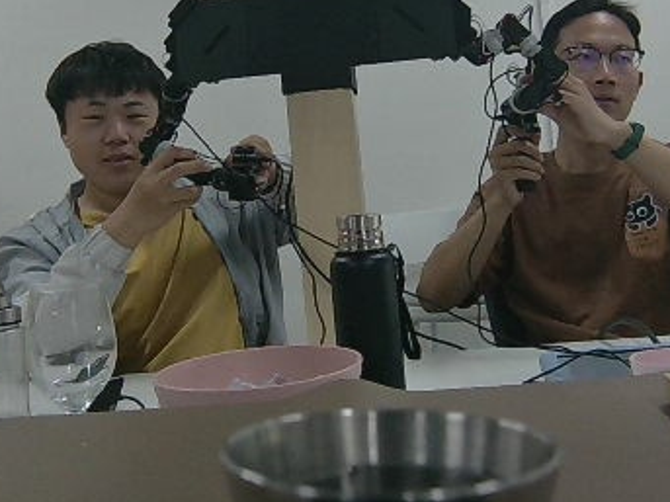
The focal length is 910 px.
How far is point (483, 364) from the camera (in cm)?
123.4
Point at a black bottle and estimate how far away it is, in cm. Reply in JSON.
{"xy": [364, 264], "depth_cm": 95.5}
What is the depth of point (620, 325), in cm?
161.1
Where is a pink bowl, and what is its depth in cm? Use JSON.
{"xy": [268, 372], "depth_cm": 93.6}
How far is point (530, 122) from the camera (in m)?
1.374
